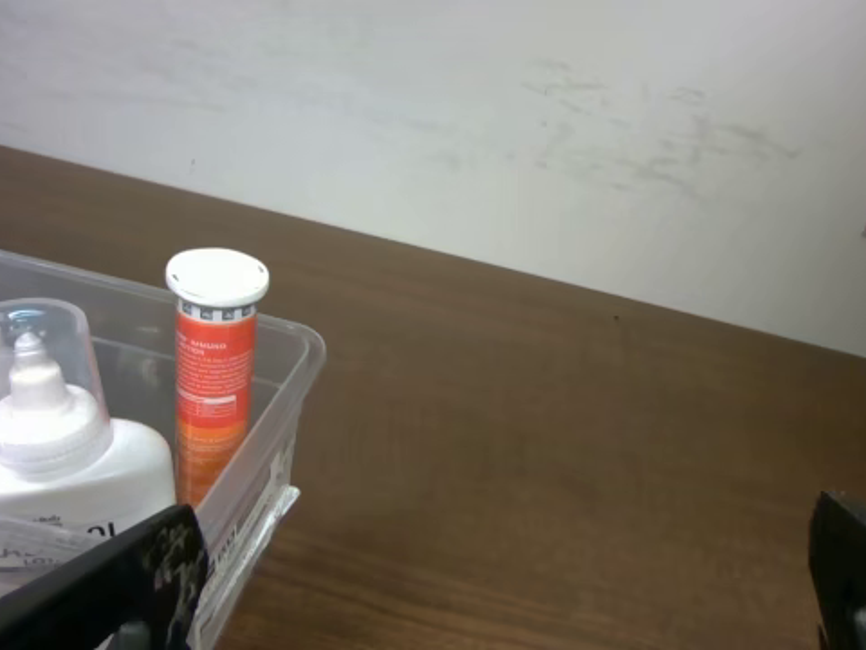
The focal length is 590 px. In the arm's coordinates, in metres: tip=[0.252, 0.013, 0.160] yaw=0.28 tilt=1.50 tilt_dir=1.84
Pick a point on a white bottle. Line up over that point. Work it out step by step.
White bottle: pixel (65, 468)
Going straight down, the gripper lands: below the picture
Error right in the picture ≈ -0.108 m
Error up in the picture ≈ 0.058 m
Picture right, in the arm's axes = (cos(yaw), sin(yaw)) = (cos(0.28), sin(0.28)) = (0.961, 0.276)
Picture up, in the arm's axes = (-sin(yaw), cos(yaw)) = (-0.276, 0.961)
Move = error right × picture right + error up × picture up = -0.108 × (0.961, 0.276) + 0.058 × (-0.276, 0.961) = (-0.120, 0.026) m
New position = tip + move = (0.252, 0.013) + (-0.120, 0.026) = (0.132, 0.039) m
Length of the move = √((-0.120)² + 0.026²) = 0.123 m
Lined up before moving (within 0.02 m)? 0.123 ≥ 0.02, so no
